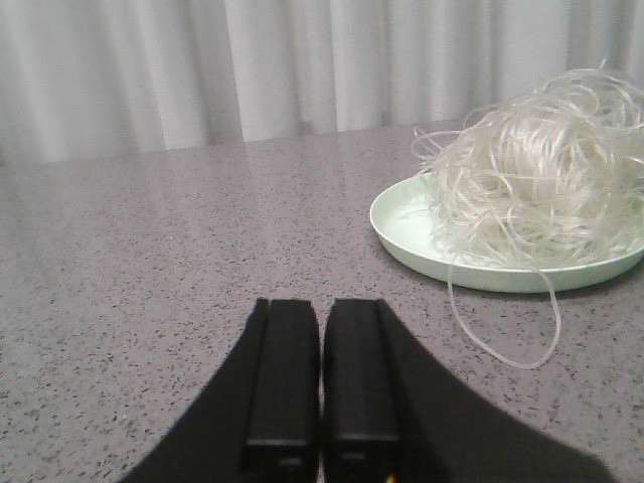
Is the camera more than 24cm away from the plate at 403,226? yes
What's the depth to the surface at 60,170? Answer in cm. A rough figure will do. 66cm or so.
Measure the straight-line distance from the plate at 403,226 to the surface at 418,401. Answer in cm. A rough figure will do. Looks like 31cm.
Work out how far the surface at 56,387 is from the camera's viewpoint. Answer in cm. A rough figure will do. It's roughly 25cm from the lens.
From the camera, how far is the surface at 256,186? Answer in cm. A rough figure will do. Approximately 51cm.
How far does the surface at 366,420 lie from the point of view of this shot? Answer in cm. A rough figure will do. 8cm, roughly.
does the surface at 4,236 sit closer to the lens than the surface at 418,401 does no
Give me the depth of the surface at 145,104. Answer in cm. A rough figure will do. I'd estimate 70cm.
